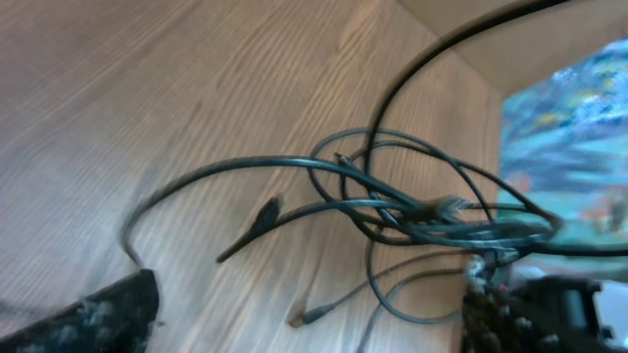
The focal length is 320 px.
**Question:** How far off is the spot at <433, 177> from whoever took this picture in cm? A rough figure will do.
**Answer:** about 56 cm

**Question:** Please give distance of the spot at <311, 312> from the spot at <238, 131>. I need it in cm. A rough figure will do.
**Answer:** about 24 cm

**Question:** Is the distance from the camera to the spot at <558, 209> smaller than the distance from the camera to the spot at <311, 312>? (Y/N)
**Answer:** N

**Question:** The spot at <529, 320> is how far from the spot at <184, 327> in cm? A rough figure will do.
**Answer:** about 32 cm

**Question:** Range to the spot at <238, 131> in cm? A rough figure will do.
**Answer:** about 41 cm

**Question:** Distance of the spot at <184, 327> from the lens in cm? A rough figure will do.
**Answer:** about 31 cm

